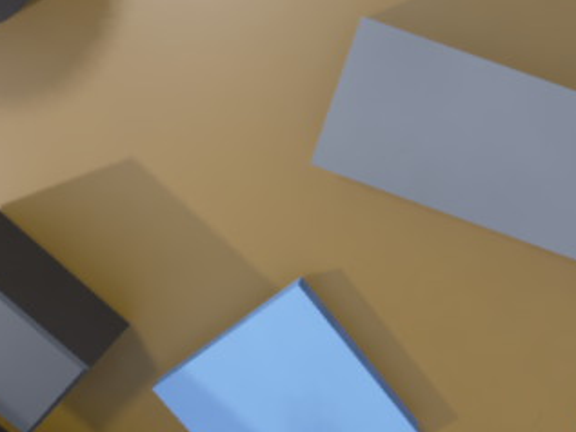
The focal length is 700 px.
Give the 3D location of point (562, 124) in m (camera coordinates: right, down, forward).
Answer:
(0.076, -0.025, 0.202)

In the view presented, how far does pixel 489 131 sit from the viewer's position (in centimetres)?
20.5

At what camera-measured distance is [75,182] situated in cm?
25.1

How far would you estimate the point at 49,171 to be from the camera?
0.825 feet

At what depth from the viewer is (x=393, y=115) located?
20.8 cm

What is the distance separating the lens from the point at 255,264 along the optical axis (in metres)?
0.249

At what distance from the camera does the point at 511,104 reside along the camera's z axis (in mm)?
203

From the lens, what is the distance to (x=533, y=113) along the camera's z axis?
20.3 centimetres

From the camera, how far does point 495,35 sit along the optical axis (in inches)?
8.72

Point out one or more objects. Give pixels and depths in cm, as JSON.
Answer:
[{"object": "tile", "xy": [286, 402], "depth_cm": 25.0}, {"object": "block", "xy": [536, 160], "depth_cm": 20.5}]
